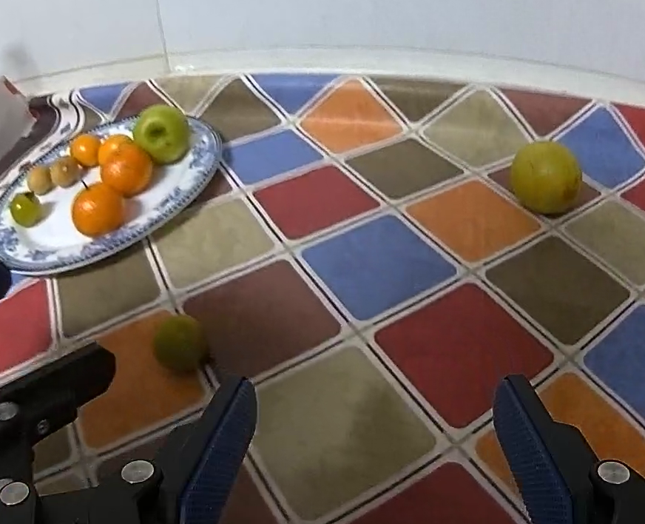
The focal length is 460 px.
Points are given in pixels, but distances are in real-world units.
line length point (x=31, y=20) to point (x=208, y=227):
40 centimeters
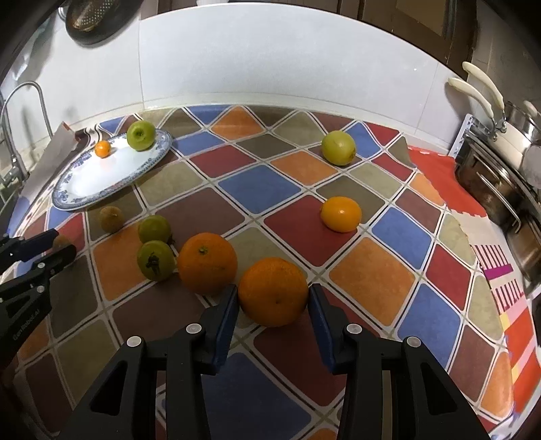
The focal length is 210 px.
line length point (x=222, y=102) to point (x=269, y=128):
10 centimeters
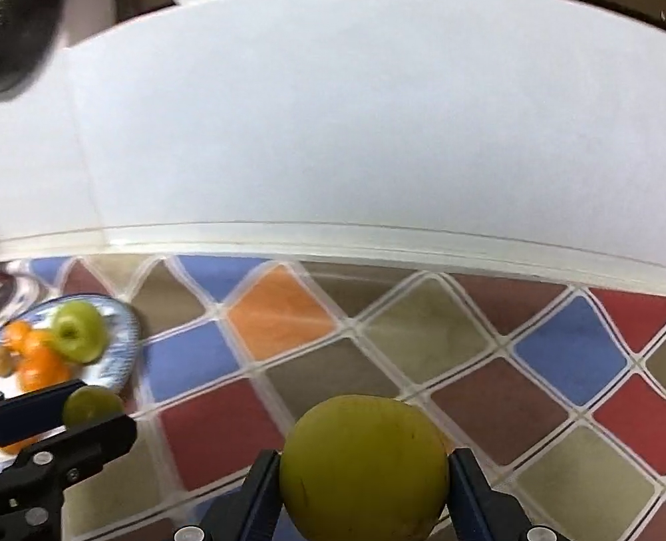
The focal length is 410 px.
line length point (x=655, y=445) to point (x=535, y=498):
10 centimeters
